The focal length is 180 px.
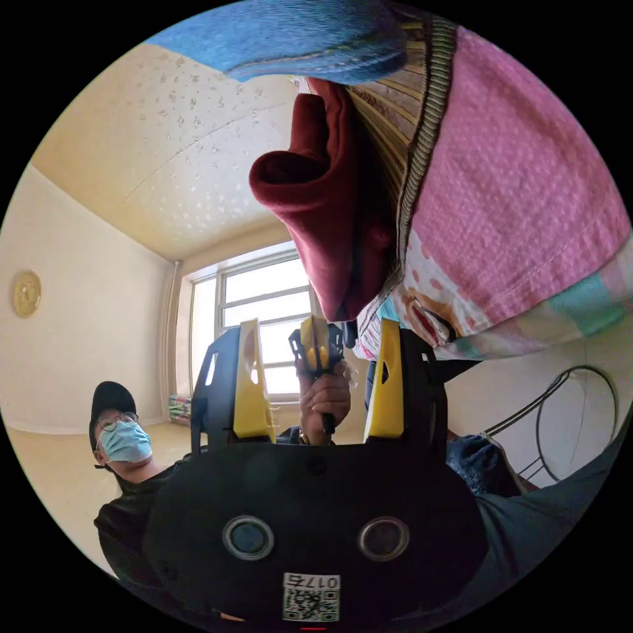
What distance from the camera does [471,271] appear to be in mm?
111

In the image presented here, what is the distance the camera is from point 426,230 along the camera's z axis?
135 mm

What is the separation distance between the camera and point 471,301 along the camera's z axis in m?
0.127

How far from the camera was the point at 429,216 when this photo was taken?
0.405ft

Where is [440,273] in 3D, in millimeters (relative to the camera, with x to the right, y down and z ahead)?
(117, -45, 146)

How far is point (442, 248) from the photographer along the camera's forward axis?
0.128 metres

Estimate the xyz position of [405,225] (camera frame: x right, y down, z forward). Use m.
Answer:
(0.092, -0.097, 0.159)

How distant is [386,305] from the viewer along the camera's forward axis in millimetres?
339

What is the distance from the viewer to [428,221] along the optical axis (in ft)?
0.417

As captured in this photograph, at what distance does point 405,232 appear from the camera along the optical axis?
0.165 m

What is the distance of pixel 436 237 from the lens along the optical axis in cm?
12.8
